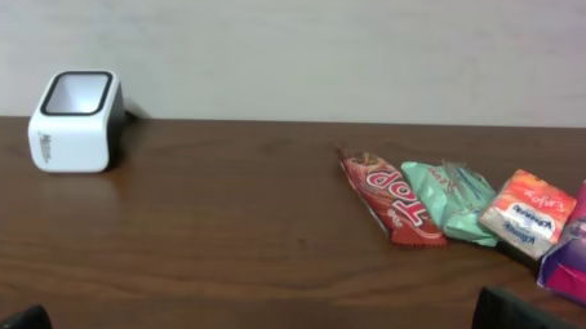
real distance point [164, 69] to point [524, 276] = 49.1 cm.
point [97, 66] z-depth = 57.6 cm.
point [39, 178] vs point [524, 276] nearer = Point [524, 276].
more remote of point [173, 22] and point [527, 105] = Point [527, 105].
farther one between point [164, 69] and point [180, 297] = Point [164, 69].
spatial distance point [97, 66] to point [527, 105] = 62.3 cm.
